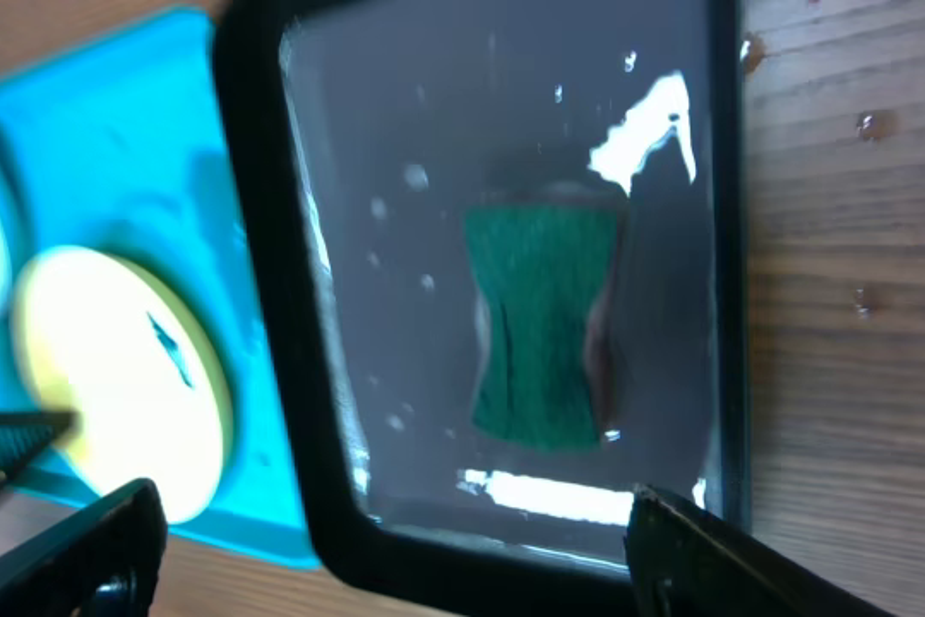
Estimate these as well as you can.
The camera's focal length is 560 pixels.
how far from the green sponge located at (538, 326) are the gripper tips right now
Around 12.4 cm
